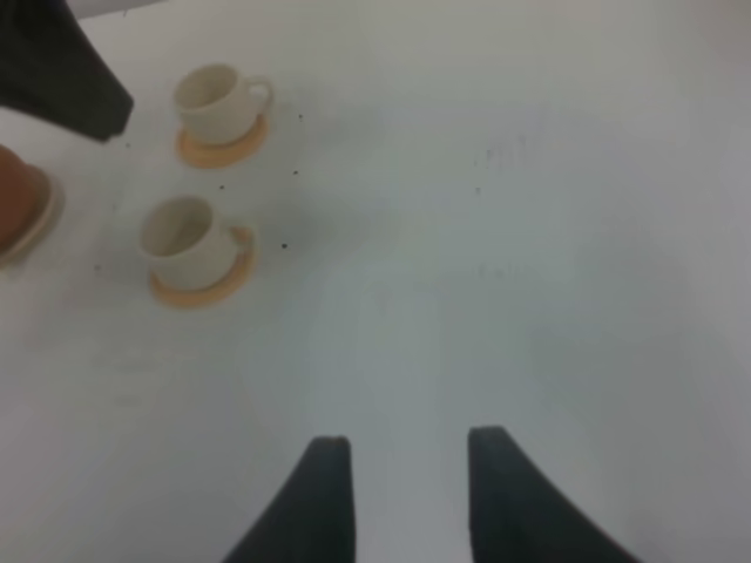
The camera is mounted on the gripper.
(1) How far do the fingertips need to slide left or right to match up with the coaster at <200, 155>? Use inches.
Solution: 5.0 in left
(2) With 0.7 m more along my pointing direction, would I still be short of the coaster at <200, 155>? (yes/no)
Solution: No
